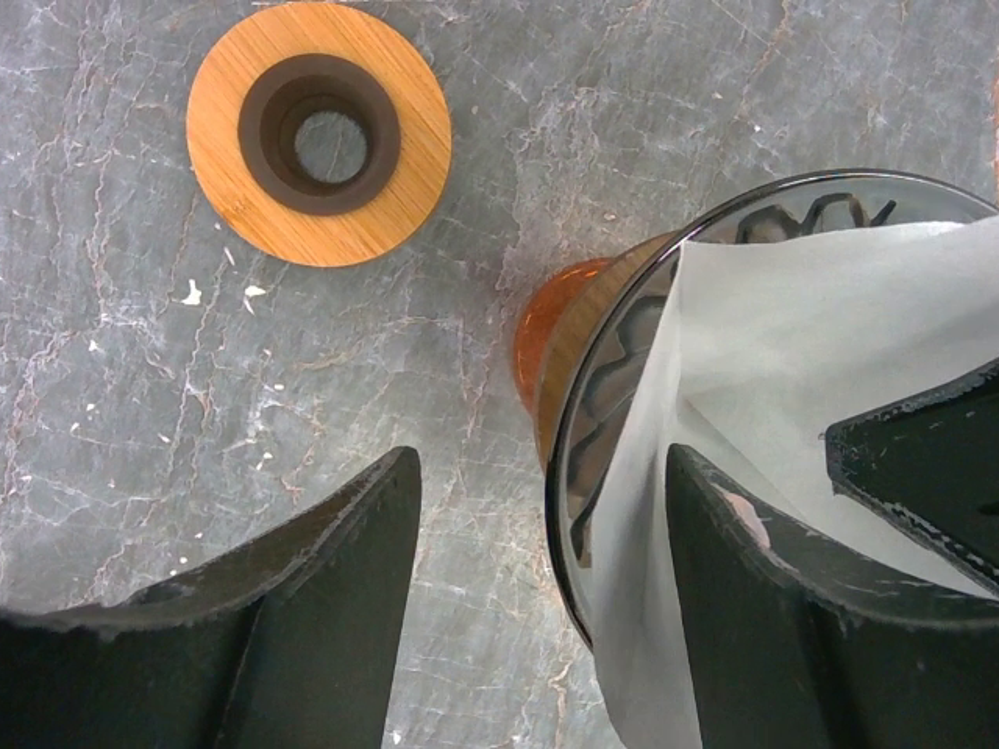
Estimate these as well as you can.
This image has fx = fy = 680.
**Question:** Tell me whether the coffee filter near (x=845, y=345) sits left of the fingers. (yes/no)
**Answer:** No

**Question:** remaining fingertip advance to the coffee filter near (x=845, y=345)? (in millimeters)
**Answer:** 20 mm

